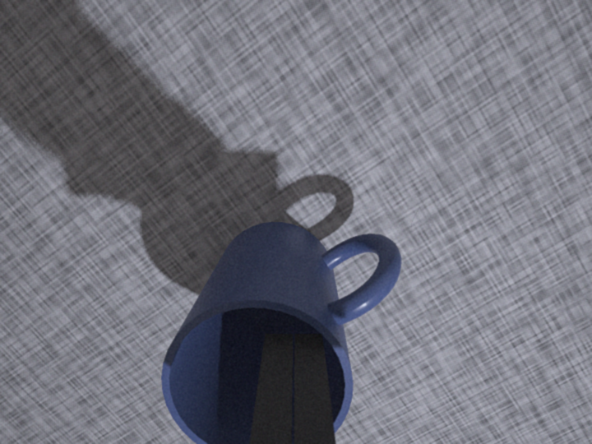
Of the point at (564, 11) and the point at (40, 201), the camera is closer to the point at (564, 11).
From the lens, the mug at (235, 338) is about 230 mm away.
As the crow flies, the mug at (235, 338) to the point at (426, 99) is 173 mm.
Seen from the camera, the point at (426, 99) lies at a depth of 223 mm.
